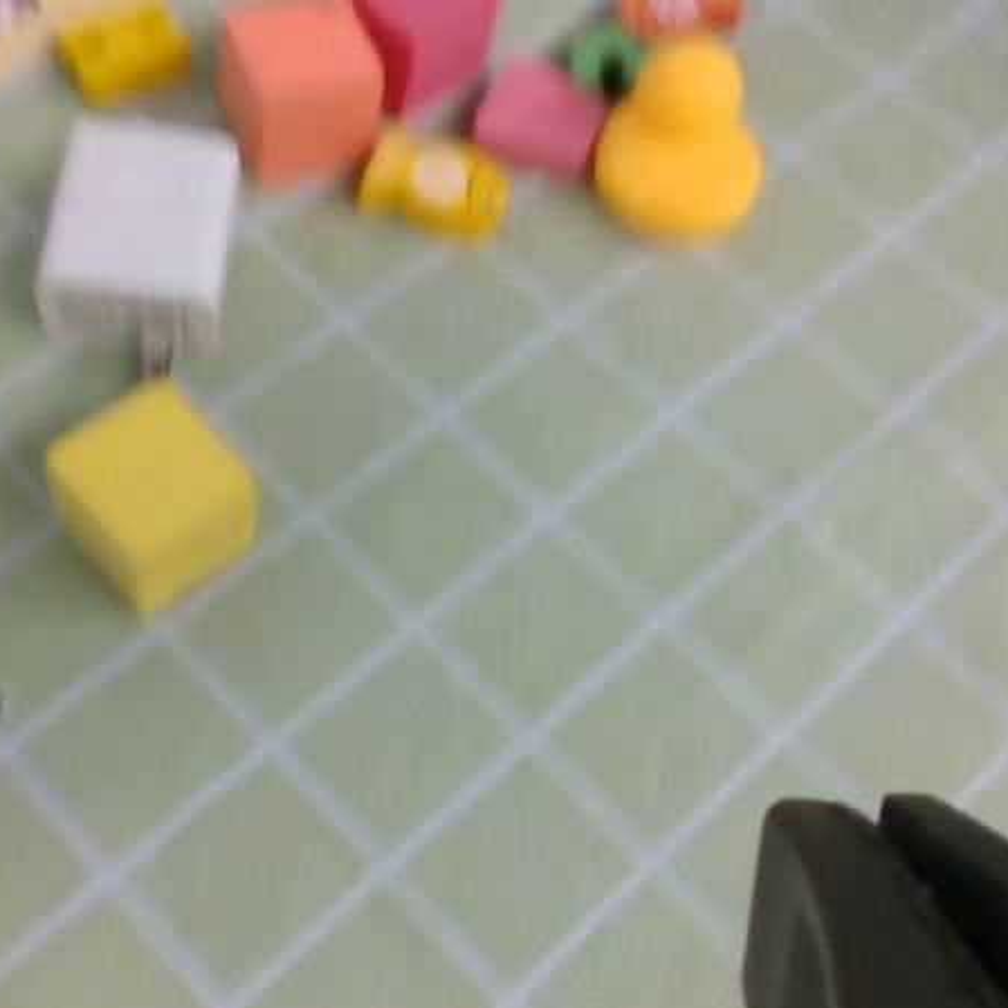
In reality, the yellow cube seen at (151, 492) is 4.5 centimetres wide.
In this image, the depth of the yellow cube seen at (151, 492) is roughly 32.8 centimetres.
